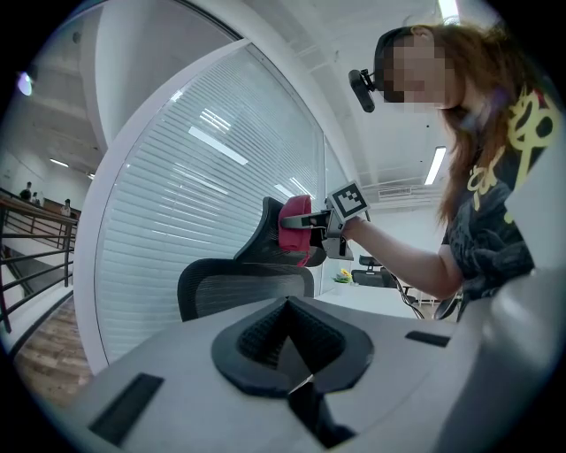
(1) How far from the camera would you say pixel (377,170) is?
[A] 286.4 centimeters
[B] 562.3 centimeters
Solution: [A] 286.4 centimeters
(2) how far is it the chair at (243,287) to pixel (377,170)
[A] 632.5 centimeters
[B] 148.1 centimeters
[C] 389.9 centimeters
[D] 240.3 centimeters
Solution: [C] 389.9 centimeters
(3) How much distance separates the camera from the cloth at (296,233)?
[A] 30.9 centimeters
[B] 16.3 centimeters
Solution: [A] 30.9 centimeters
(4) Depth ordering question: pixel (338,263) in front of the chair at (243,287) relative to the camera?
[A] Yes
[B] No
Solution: [B] No
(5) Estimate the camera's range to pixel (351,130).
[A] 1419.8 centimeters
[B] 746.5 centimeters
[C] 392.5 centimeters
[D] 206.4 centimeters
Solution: [D] 206.4 centimeters
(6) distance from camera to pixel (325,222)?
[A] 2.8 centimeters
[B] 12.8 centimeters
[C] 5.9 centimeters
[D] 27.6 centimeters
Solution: [D] 27.6 centimeters
